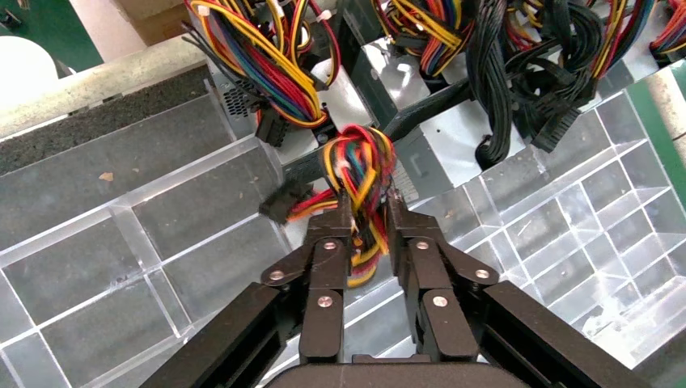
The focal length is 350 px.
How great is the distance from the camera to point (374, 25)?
0.986ft

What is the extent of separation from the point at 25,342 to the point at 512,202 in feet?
1.795

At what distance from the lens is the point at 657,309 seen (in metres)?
0.459

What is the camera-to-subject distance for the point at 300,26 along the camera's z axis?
0.767 feet

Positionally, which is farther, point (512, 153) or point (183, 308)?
point (183, 308)

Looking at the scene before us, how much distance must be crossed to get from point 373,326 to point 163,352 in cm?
22.2

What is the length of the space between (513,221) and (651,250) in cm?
21.2

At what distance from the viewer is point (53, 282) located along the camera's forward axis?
0.343 metres

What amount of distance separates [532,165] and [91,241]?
0.518m

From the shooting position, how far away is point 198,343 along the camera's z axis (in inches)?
3.24

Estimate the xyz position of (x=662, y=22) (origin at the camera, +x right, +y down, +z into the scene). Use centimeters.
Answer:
(30.3, -16.8, 33.5)

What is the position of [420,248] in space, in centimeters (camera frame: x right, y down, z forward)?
(2.5, 1.7, 11.7)

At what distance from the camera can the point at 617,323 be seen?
45.2 centimetres

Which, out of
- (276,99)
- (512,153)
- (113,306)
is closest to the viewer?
(276,99)

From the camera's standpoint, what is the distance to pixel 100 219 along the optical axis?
0.354 metres

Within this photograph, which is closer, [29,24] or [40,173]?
[40,173]

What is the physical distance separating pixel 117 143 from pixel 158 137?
0.040 metres

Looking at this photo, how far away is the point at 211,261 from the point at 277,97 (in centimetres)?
23.3

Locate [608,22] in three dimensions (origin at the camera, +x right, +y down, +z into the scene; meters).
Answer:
(0.186, -0.124, 0.247)

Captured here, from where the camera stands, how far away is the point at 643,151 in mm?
456

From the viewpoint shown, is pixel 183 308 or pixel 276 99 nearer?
pixel 276 99

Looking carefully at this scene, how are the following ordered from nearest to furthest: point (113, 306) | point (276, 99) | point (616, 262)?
point (276, 99)
point (113, 306)
point (616, 262)

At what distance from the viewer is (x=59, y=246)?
346 mm
